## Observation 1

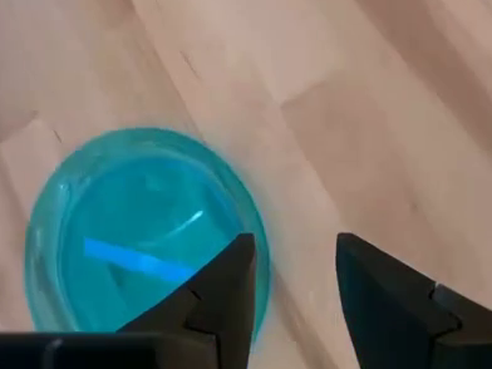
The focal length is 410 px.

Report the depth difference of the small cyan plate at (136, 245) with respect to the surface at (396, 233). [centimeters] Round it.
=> 4 centimetres
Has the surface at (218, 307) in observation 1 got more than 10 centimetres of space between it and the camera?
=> nope
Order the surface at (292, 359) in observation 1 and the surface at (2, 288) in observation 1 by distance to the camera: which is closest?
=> the surface at (292, 359) in observation 1
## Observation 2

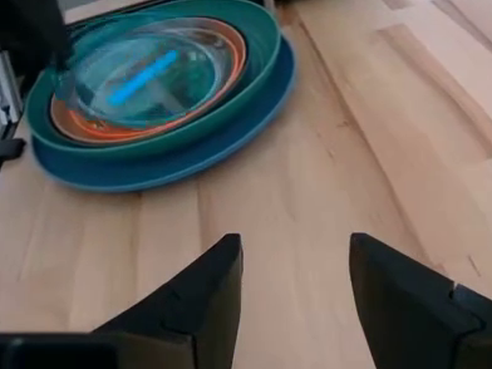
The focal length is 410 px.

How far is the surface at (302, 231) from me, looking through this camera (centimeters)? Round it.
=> 27 centimetres
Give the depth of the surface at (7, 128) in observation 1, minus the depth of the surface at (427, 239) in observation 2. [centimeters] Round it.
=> 4 centimetres
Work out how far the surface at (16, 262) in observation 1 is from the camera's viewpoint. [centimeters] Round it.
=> 27 centimetres
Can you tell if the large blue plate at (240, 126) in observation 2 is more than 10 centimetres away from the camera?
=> yep
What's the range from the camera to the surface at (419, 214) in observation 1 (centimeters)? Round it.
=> 20 centimetres
